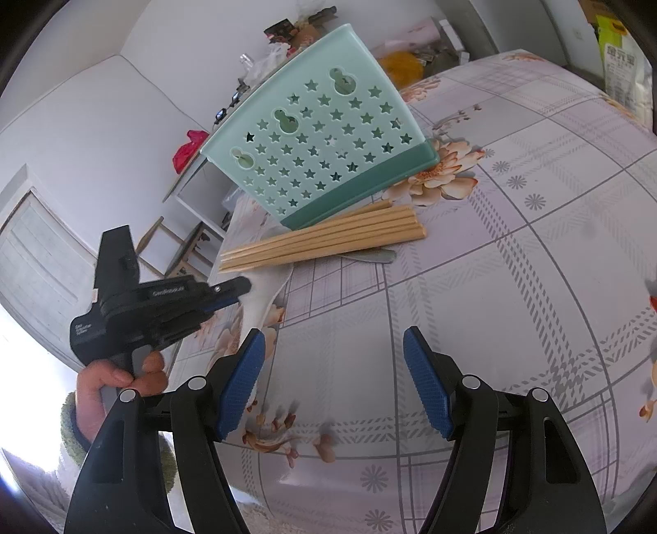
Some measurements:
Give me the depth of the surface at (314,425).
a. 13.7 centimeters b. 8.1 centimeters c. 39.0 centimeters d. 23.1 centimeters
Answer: a
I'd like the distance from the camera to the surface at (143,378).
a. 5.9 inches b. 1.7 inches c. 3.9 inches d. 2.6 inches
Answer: a
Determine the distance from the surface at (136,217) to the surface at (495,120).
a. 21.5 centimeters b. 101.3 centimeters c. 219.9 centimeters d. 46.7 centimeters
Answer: c
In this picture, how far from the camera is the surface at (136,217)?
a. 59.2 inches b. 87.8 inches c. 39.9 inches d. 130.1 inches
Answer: a
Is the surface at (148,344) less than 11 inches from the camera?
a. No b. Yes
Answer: b
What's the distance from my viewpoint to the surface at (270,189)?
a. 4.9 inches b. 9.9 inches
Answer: b
